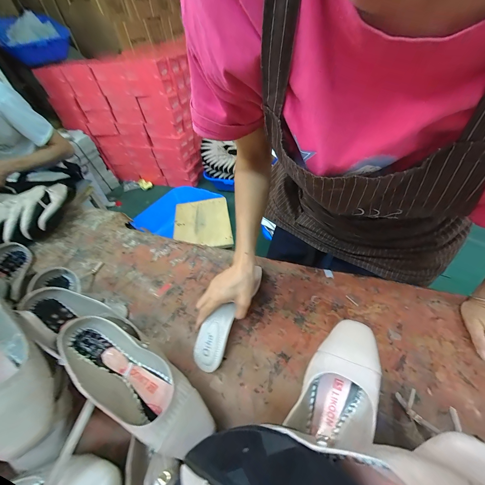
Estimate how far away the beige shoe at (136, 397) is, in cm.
31.2
